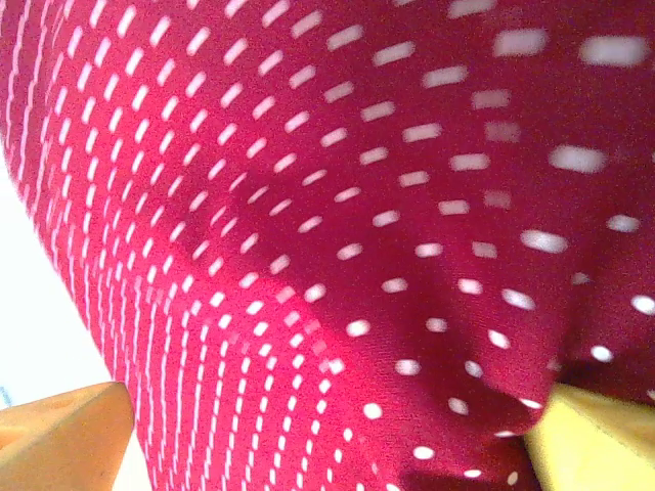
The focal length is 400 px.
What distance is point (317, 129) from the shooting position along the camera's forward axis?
0.329 ft

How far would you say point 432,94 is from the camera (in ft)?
0.283

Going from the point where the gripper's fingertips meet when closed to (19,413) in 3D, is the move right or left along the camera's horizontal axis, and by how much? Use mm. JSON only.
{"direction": "left", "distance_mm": 57}

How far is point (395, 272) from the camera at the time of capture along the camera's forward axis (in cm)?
9.8

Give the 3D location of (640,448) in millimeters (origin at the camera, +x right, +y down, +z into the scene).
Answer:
(49, 31, 63)

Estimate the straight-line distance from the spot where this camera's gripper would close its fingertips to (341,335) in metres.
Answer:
0.017

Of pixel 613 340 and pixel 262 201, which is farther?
pixel 262 201

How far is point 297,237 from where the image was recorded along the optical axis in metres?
0.109

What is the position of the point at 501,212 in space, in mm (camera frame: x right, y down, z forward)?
(37, -8, 85)

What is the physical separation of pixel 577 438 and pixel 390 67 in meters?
0.085

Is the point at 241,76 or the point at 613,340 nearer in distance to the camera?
the point at 613,340

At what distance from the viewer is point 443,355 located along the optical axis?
9.5cm

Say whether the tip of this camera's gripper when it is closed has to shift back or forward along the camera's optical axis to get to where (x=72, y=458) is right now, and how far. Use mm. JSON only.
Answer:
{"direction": "back", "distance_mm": 21}

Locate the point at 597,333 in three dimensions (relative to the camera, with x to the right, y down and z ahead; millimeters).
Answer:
(55, 17, 82)

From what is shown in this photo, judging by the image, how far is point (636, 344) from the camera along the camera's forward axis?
7.8cm

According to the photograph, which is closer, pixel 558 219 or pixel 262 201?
pixel 558 219

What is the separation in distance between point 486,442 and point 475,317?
0.028m

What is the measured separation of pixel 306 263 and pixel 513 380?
57mm

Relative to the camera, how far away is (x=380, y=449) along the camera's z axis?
0.100 meters

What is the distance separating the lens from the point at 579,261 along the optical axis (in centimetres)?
7.9

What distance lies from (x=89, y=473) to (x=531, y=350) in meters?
0.094

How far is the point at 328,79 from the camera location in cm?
9.5

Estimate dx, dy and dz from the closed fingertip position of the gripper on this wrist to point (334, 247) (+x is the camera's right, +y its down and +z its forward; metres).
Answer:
(0.001, -0.036, 0.011)

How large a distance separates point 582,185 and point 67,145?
0.170 metres

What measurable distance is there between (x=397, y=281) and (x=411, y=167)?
27 mm
